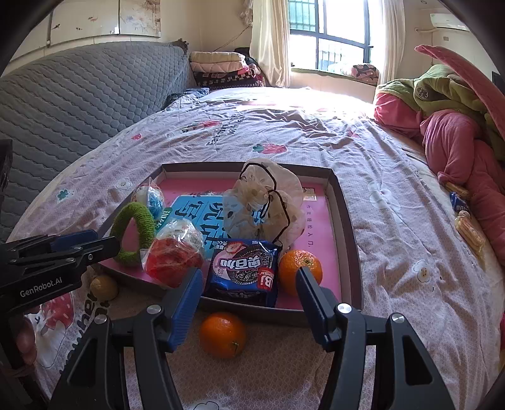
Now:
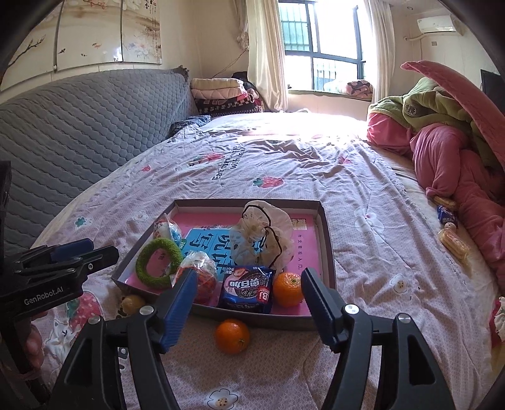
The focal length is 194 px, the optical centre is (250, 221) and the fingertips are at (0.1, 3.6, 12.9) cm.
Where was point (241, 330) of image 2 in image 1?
[234, 328]
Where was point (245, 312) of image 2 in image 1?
[241, 303]
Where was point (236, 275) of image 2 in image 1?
[229, 252]
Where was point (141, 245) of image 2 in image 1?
[117, 214]
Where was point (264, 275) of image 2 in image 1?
[266, 253]
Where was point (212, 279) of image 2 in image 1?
[196, 256]
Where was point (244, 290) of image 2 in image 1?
[239, 273]
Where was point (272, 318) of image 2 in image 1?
[278, 313]
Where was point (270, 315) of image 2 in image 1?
[276, 309]
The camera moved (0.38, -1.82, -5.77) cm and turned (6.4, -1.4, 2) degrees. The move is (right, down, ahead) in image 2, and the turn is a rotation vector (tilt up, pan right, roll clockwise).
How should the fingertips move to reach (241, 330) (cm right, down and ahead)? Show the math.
Same point in image 1: (234, 328)
Lens distortion: too large to triangulate
Depth ≈ 17.5 cm
Right of the camera ≈ -1.0 cm
Down from the camera ≈ 11.1 cm
From the fingertips = (right, down, depth) - fingertips = (-1.0, 11.1, 17.5) - (0.1, 3.6, 12.9) = (-1.1, 7.5, 4.6) cm
Between the fingers? no
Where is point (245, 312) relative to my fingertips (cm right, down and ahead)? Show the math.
Same point in image 1: (241, 303)
Lens distortion: too large to triangulate
Depth ≈ 18.2 cm
Right of the camera ≈ -0.5 cm
Down from the camera ≈ 9.2 cm
From the fingertips = (right, down, depth) - fingertips = (-0.5, 9.2, 18.2) - (0.1, 3.6, 12.9) = (-0.6, 5.6, 5.3) cm
Between the fingers? no
